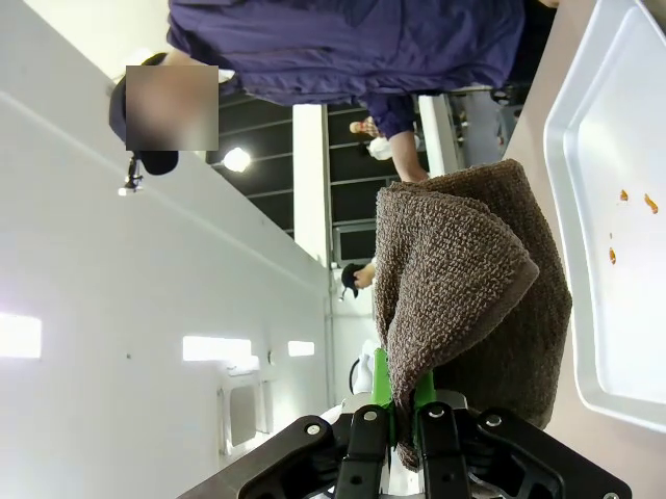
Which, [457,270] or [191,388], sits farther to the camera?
[191,388]

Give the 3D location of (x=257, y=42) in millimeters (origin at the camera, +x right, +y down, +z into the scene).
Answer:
(-117, -365, 554)

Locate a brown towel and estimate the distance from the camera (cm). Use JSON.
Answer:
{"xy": [468, 280], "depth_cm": 9.9}

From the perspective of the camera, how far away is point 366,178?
22.849ft

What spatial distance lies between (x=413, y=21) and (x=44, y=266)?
1.736m

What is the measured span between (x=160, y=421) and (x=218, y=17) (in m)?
2.251

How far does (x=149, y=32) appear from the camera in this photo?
2.890m

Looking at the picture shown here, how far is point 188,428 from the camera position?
7.629 feet

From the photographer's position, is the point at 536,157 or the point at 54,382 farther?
the point at 54,382

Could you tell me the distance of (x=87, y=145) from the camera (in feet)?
5.564

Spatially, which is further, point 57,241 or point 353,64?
point 57,241

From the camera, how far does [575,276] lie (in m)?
0.389

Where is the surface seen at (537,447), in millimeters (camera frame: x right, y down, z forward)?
(50, 45, 74)

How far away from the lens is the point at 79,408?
1.473 meters

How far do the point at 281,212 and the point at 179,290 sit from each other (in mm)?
4536

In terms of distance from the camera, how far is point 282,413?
12.851ft

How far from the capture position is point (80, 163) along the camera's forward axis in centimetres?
165.9

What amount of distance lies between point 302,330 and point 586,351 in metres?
4.732
